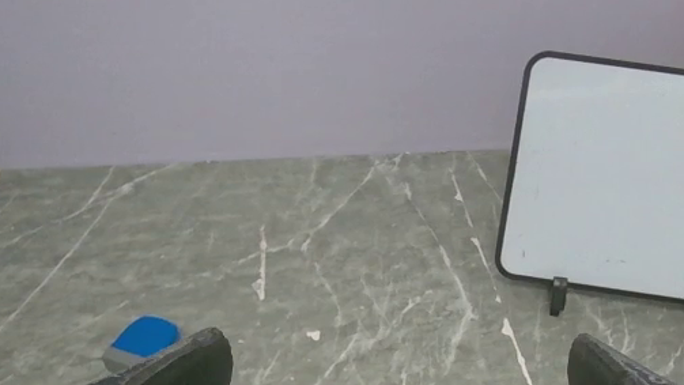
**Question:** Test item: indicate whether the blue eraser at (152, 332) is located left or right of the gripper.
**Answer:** left

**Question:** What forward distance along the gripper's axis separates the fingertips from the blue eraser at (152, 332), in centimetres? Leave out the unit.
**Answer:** 18.7

